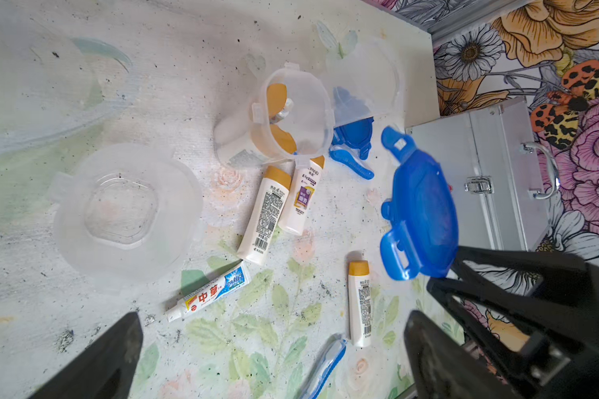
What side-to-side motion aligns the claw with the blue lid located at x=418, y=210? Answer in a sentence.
The left/right displacement of the blue lid located at x=418, y=210 relative to the tool tip is 98 mm to the right.
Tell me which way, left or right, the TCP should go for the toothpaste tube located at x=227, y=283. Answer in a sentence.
Relative to the end effector, the toothpaste tube located at x=227, y=283 falls on the left.
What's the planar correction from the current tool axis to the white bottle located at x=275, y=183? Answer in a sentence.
In the gripper's frame, pointing the fingers straight at the white bottle located at x=275, y=183 calls for a shift of 1 mm to the left and 79 mm down.
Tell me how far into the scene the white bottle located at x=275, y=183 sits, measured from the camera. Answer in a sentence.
From where the picture was taken, the white bottle located at x=275, y=183 is about 355 mm away.
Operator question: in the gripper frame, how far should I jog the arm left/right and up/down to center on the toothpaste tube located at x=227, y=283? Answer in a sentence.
Aligning the claw with the toothpaste tube located at x=227, y=283 in the tool frame takes 58 mm to the left and 162 mm down.
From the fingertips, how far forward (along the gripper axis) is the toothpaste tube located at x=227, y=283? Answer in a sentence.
The forward offset of the toothpaste tube located at x=227, y=283 from the gripper's fingertips along the approach axis is 170 mm.
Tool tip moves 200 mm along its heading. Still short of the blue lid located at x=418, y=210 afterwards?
no
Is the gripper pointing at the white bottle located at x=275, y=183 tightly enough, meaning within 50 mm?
no
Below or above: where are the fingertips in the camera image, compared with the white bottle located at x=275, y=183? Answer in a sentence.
The fingertips appear below the white bottle located at x=275, y=183 in the camera image.
